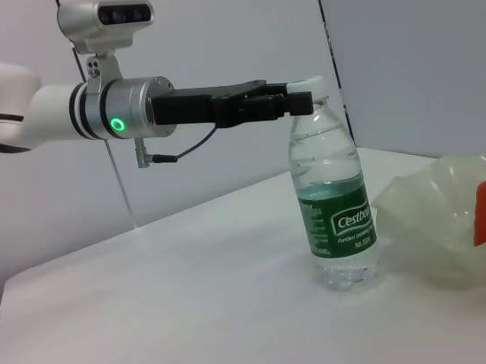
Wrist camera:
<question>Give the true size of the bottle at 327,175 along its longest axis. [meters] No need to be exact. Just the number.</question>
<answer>0.18</answer>
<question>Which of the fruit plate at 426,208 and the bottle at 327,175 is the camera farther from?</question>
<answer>fruit plate</answer>
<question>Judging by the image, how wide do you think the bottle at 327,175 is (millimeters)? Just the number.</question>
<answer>57</answer>
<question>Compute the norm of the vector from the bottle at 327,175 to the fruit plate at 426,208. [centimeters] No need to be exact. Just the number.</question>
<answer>14</answer>
